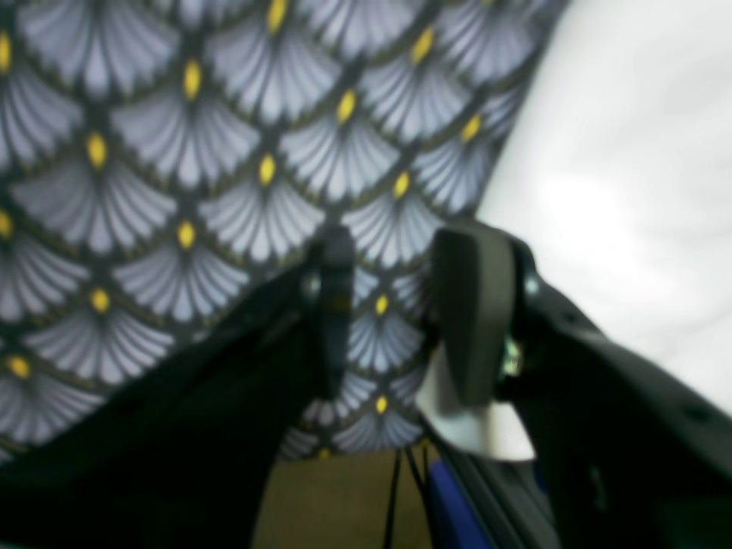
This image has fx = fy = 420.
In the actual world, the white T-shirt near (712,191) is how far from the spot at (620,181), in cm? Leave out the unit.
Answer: 4
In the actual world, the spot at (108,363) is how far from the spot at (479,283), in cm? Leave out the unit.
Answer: 10
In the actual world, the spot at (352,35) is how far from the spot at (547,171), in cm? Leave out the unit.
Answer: 7
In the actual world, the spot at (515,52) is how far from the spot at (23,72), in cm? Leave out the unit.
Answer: 12
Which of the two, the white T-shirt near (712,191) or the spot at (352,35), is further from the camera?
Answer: white T-shirt near (712,191)
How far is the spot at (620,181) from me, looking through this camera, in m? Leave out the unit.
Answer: 0.12
